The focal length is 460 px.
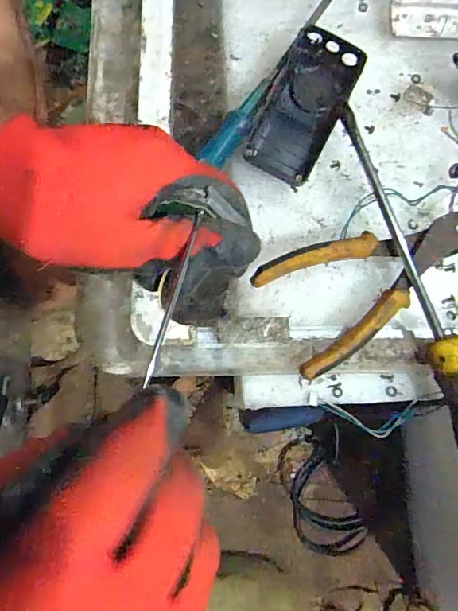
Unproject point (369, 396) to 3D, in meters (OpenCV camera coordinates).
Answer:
(0.107, 0.070, 0.348)

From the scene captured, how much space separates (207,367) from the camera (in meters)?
0.344

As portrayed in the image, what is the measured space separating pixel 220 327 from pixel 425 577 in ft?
1.464

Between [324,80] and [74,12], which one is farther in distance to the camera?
[74,12]

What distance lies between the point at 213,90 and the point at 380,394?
10.83 inches

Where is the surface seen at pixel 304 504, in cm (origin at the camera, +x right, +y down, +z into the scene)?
(9.8, 25.4, 59.1)

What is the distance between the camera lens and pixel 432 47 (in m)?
0.377

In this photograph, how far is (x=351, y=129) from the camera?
0.338 meters

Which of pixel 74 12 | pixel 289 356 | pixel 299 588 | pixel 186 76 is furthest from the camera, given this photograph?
pixel 74 12

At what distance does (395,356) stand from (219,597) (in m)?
0.365

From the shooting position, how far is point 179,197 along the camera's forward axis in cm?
22.1

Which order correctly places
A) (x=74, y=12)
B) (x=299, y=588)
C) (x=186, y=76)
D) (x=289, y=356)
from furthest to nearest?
(x=74, y=12) → (x=299, y=588) → (x=186, y=76) → (x=289, y=356)

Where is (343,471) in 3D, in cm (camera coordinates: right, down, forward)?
(15.0, 21.5, 59.6)

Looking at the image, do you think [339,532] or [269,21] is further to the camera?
[339,532]

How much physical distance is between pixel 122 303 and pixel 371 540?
453mm

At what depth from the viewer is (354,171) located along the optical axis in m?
0.356

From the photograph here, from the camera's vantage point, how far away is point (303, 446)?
610 millimetres

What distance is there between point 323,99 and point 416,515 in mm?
499

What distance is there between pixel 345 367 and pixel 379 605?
397mm

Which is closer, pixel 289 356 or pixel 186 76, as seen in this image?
pixel 289 356

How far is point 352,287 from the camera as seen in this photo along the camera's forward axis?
1.131 feet

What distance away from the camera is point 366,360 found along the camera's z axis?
0.333 metres

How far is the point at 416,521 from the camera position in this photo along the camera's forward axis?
22.26 inches
